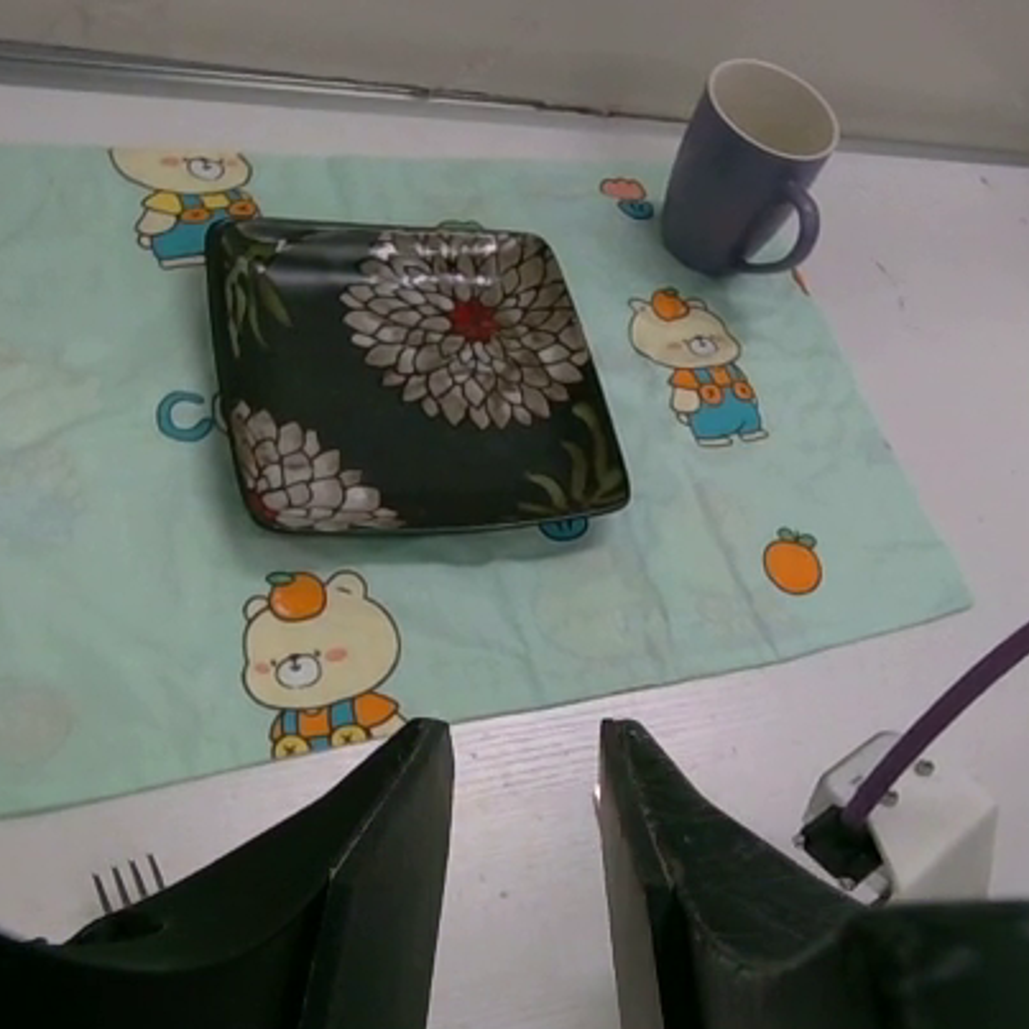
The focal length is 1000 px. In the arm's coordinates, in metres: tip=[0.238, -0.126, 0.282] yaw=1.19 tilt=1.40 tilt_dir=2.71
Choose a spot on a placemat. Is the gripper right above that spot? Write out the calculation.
Placemat: at (54, 619)
Where the gripper would land: (344, 1005)
Error right in the picture ≈ -0.135 m
Error up in the picture ≈ 0.147 m
Picture right, in the arm's axes = (cos(yaw), sin(yaw)) = (cos(1.19), sin(1.19)) = (0.372, 0.928)
Picture up, in the arm's axes = (-sin(yaw), cos(yaw)) = (-0.928, 0.372)
Move = error right × picture right + error up × picture up = -0.135 × (0.372, 0.928) + 0.147 × (-0.928, 0.372) = (-0.187, -0.071) m
Goal = tip + move = (0.238, -0.126) + (-0.187, -0.071) = (0.051, -0.197) m
Length of the move = √((-0.187)² + (-0.071)²) = 0.200 m
Lined up (within 0.02 m)? 0.200 ≥ 0.02, so no
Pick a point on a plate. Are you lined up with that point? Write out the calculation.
Plate: at (407, 376)
Where the gripper would land: (344, 1005)
Error right in the picture ≈ 0.000 m
Error up in the picture ≈ 0.307 m
Picture right, in the arm's axes = (cos(yaw), sin(yaw)) = (cos(1.19), sin(1.19)) = (0.372, 0.928)
Picture up, in the arm's axes = (-sin(yaw), cos(yaw)) = (-0.928, 0.372)
Move = error right × picture right + error up × picture up = 0.000 × (0.372, 0.928) + 0.307 × (-0.928, 0.372) = (-0.285, 0.114) m
Goal = tip + move = (0.238, -0.126) + (-0.285, 0.114) = (-0.047, -0.012) m
Length of the move = √((-0.285)² + 0.114²) = 0.307 m
Lined up (within 0.02 m)? 0.307 ≥ 0.02, so no
